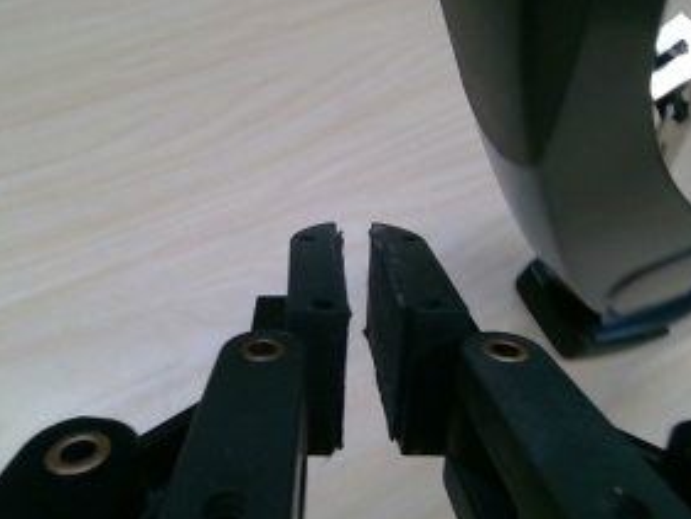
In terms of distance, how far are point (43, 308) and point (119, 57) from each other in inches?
6.77

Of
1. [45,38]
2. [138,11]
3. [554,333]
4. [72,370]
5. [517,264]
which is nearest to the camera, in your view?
[72,370]

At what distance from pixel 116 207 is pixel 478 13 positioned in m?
0.212

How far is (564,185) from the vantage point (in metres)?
0.117

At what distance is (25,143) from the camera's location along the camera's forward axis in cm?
27.4

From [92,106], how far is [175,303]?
0.139m

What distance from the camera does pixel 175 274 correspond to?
23.9 cm

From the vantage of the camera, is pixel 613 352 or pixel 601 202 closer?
pixel 601 202

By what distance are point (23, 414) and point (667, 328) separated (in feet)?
0.884

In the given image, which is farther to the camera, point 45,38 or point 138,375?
point 45,38

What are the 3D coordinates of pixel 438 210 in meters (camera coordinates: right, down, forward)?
(0.047, -0.025, 0.273)

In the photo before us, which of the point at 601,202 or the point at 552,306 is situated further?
the point at 552,306

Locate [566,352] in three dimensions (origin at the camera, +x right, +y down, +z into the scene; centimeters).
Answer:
(9.3, 4.0, 23.0)

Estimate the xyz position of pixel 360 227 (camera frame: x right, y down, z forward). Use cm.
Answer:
(0.7, -1.6, 26.3)

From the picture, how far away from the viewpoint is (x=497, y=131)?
0.376ft

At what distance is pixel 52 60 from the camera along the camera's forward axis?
12.29 inches

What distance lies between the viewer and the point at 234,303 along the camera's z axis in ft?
0.766

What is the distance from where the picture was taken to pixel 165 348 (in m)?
0.219

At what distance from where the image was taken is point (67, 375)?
209 mm

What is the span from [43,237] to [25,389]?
7.5 centimetres

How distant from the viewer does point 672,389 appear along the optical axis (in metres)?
0.228

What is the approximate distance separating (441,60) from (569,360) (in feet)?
0.665

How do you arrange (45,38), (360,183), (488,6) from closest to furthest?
(488,6) → (360,183) → (45,38)
